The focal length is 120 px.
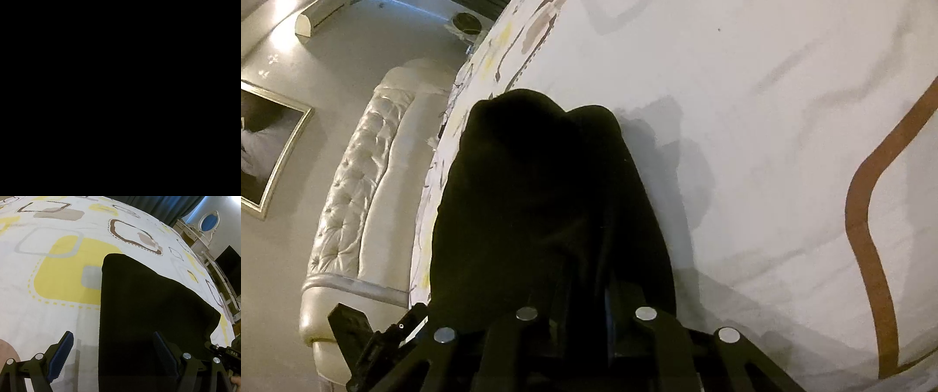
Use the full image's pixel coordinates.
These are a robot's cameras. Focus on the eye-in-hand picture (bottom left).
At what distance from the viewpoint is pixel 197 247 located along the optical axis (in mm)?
1816

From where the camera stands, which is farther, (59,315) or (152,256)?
(152,256)

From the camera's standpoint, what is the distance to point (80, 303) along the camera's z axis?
0.555 feet

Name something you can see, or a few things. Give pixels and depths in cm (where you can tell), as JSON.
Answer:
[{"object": "black pants", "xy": [142, 318], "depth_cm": 15.2}, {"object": "oval mirror", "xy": [208, 219]}, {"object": "black TV", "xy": [235, 272]}, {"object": "patterned bedsheet", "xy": [36, 291], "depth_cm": 14.5}]

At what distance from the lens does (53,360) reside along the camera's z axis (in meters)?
0.060

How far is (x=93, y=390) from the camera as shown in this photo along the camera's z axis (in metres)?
0.103

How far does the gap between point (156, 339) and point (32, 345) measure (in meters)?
0.145

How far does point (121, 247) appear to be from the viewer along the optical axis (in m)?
0.325

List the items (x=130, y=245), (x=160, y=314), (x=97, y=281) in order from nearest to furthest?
(x=160, y=314) < (x=97, y=281) < (x=130, y=245)

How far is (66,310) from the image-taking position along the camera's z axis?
151mm

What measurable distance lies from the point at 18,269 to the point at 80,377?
0.206m

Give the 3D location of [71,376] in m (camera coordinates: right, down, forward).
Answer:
(-0.057, 0.097, 0.103)

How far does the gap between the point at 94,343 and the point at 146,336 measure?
6.9cm

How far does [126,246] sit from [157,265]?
119 millimetres

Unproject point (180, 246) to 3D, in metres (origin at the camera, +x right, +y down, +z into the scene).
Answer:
(0.508, -0.406, 0.828)

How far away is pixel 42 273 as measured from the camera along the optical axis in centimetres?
16.5

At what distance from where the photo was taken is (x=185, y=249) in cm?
84.8

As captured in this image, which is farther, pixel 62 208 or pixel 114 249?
pixel 62 208
